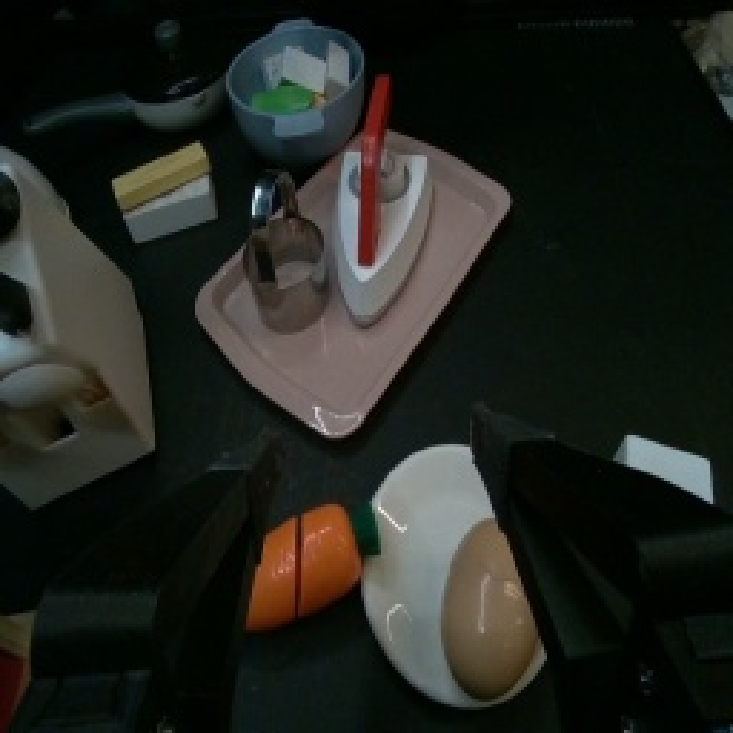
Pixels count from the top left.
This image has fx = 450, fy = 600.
From where the picture was taken, the pink tray located at (327, 373) is about 32.2 cm away.
Along the camera's viewing axis, point (462, 50) is 51.4 cm out.
The white plate located at (433, 511) sits 26.5 cm from the camera.
In camera coordinates, point (513, 276) has a depth of 35.2 cm.
